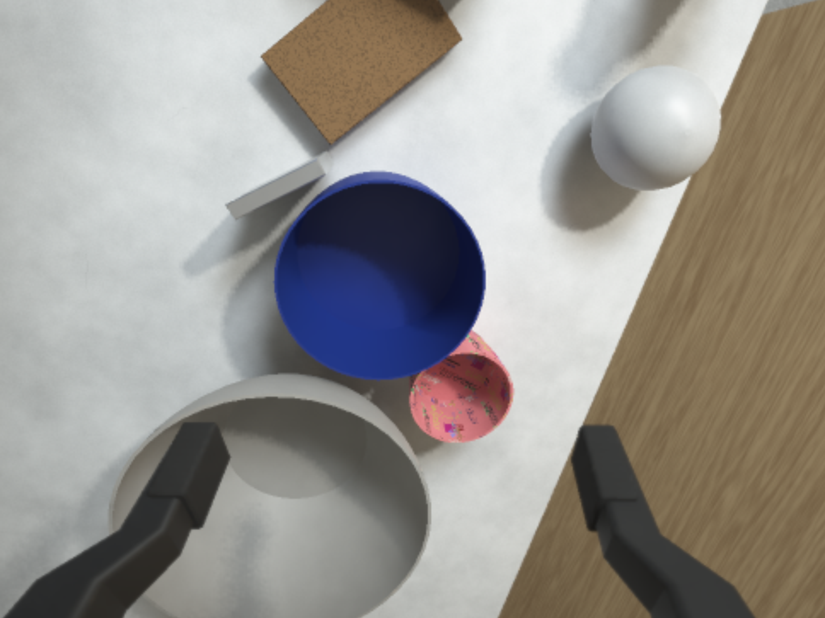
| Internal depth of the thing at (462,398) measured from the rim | 4.2 centimetres |
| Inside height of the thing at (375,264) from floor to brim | 6.3 centimetres |
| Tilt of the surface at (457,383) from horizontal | 0° |
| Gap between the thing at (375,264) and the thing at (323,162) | 0.7 centimetres |
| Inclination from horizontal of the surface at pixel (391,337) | 86° |
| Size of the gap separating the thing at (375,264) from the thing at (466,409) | 0.6 centimetres |
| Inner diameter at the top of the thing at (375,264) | 10.5 centimetres |
